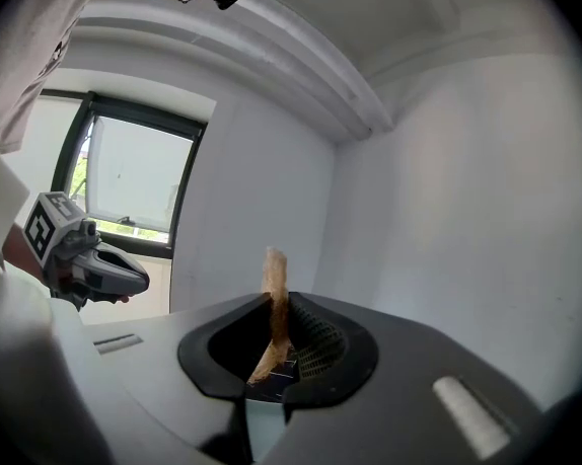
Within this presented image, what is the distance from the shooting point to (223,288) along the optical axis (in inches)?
32.91

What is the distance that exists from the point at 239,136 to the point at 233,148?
8.7cm

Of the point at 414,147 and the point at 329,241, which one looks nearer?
the point at 414,147

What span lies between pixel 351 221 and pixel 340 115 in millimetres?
759

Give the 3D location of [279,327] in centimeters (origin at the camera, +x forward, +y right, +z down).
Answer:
(10.1, -0.8, 6.9)

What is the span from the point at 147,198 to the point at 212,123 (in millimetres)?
720

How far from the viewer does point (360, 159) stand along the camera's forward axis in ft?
3.431

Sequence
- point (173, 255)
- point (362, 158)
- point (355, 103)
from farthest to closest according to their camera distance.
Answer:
1. point (362, 158)
2. point (355, 103)
3. point (173, 255)

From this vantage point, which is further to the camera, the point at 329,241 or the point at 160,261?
the point at 329,241

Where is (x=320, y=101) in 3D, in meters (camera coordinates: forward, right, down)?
(0.776, 0.207, -0.831)

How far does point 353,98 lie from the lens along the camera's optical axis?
0.702 meters

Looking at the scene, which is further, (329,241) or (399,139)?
(329,241)

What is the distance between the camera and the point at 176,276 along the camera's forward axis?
0.664 m

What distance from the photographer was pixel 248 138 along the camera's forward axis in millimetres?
784

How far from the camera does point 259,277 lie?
974mm

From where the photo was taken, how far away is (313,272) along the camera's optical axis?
50.50 inches

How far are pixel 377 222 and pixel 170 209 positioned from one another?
4.678ft

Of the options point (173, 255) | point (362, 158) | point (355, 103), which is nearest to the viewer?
point (173, 255)

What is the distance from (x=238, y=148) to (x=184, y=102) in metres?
0.463

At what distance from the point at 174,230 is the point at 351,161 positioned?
141.3 centimetres

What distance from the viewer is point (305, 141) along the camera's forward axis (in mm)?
1042

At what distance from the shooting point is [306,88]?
0.682 metres

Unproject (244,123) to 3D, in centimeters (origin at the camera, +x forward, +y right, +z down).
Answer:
(74.8, -26.7, -64.6)
